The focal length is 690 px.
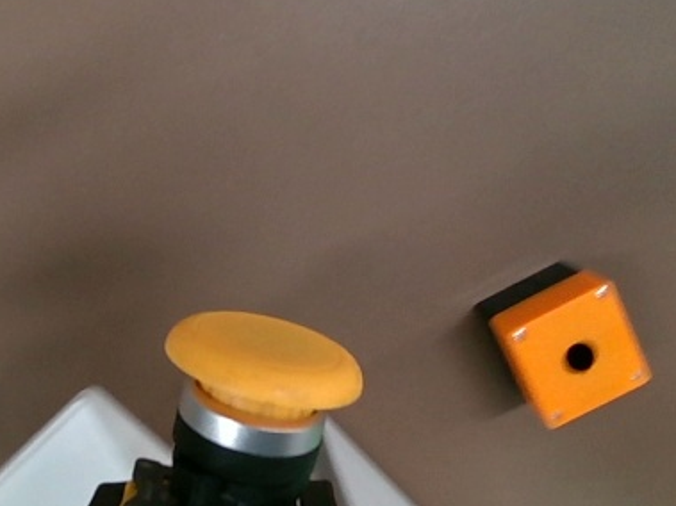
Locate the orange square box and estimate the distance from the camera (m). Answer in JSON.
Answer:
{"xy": [568, 350], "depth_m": 0.465}

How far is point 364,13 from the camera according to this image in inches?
17.76

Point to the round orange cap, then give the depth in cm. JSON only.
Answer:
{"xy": [264, 362], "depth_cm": 13.0}

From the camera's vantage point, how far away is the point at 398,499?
524 millimetres

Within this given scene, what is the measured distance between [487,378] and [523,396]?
0.032 meters

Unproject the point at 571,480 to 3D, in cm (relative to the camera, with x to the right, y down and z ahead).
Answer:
(18.0, 17.7, 55.3)

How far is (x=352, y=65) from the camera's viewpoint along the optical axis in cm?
45.7

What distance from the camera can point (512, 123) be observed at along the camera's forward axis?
0.482 metres

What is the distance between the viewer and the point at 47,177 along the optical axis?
17.34 inches

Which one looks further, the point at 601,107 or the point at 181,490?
the point at 601,107

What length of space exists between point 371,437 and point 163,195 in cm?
23.5

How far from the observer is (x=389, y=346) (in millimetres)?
504

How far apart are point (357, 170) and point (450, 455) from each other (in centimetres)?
22.9

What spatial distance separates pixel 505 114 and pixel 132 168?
0.253 metres

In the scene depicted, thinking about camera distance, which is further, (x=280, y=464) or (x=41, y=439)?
(x=41, y=439)

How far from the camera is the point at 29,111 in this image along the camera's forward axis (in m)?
0.429

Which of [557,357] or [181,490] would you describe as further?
[557,357]

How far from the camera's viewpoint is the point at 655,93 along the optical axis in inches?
19.42

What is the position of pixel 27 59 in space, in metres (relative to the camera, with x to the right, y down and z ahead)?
(-0.198, -0.124, 0.423)
